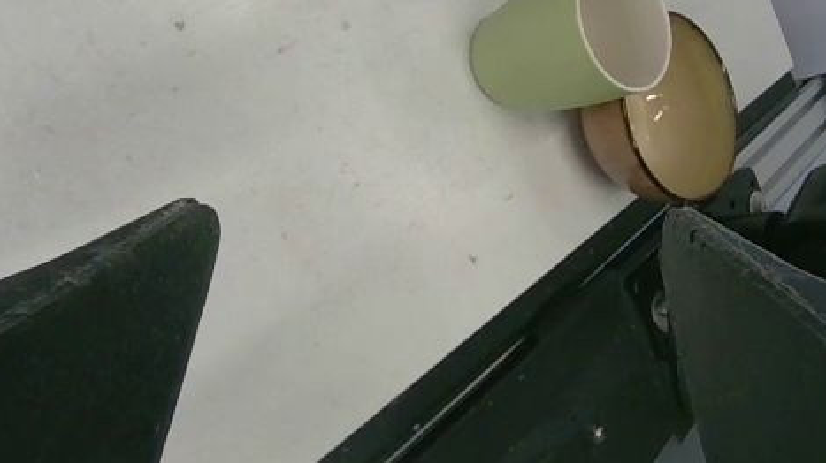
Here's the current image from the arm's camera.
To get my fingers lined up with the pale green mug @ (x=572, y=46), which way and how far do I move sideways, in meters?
0.062 m right, roughly.
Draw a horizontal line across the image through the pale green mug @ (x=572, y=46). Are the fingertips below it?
Yes.
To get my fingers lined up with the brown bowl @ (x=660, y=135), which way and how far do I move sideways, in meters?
0.148 m right, roughly.
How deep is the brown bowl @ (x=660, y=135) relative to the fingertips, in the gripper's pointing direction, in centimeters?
Something like 27.5 cm.
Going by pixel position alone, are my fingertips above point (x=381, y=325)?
Yes.
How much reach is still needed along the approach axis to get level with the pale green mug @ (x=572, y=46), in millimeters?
Approx. 214 mm.
